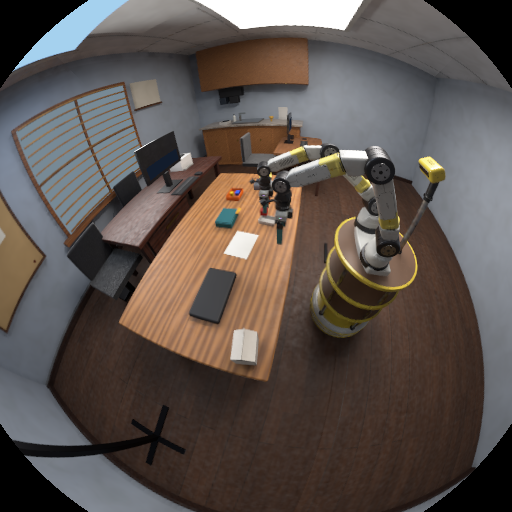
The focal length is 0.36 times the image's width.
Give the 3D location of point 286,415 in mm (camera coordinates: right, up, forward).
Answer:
(239, -1252, 1052)

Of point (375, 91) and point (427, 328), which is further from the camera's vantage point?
point (375, 91)

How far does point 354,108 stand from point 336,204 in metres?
2.44

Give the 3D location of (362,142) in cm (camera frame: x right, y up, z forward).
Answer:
(243.7, 259.8, 316.5)

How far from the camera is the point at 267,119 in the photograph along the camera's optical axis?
3.32m

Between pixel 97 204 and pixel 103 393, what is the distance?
2.31 m

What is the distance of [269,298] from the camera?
0.96m

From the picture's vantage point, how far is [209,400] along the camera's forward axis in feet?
3.79

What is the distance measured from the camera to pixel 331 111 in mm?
2866

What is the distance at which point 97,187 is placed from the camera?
5.661 ft

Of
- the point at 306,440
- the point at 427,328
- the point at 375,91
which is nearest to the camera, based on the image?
the point at 306,440

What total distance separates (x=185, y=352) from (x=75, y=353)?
2133mm

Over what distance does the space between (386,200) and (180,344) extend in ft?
3.59

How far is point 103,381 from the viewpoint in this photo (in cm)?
114.2

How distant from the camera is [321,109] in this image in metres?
2.90

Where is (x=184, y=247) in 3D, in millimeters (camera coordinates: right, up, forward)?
(-508, 60, 1242)

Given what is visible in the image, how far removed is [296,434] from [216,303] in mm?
1258

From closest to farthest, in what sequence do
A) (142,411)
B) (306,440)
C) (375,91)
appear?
(306,440) < (142,411) < (375,91)

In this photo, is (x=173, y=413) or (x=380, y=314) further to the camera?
(x=380, y=314)

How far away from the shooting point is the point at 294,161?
0.82 metres

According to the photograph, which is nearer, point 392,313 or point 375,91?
point 392,313

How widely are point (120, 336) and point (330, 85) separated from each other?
5398 mm

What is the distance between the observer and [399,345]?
1.27 meters
